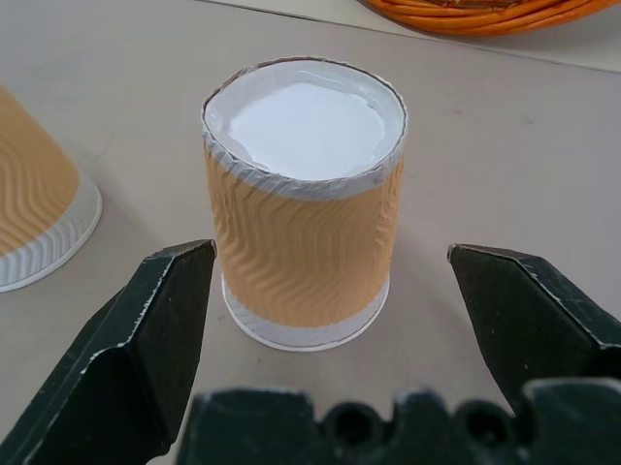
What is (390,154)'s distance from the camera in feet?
0.313

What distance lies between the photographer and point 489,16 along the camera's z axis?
240 millimetres

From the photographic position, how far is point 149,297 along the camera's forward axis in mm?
64

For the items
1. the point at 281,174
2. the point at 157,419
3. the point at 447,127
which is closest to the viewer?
the point at 157,419

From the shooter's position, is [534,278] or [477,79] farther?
[477,79]

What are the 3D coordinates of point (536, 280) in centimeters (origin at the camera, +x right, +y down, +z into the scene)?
(4.3, 0.9, 7.0)

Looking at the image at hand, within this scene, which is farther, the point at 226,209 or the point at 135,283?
the point at 226,209

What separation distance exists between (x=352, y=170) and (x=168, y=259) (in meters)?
0.046

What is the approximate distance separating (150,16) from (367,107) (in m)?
0.269

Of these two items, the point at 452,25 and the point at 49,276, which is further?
the point at 452,25

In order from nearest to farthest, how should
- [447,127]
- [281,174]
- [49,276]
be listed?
[281,174]
[49,276]
[447,127]

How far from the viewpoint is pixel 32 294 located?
0.151 meters

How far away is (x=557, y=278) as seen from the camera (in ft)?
0.233

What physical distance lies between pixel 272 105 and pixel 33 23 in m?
0.296

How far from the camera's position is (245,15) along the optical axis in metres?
0.296

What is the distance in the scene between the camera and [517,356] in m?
0.074

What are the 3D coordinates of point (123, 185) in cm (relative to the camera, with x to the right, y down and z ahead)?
(-8.9, -2.2, 18.8)

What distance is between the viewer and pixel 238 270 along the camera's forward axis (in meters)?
0.118

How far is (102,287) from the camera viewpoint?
0.506 feet

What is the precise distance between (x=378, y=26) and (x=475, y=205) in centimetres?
17.4

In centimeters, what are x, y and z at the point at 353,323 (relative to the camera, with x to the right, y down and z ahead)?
(1.7, 3.3, 13.6)

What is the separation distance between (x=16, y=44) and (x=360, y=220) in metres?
0.307

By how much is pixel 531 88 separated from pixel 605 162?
0.068 meters
